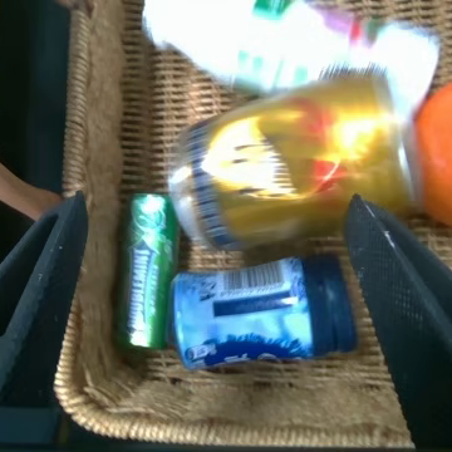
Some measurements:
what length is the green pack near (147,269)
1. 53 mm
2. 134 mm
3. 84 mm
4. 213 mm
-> 3
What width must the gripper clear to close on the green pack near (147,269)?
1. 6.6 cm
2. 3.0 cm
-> 2
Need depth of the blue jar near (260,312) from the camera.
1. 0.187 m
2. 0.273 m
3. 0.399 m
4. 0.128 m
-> 1
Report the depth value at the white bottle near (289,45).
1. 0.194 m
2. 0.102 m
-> 1
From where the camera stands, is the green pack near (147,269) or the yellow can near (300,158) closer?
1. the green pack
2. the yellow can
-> 2
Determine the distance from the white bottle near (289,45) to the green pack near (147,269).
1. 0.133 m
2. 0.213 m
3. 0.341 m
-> 1
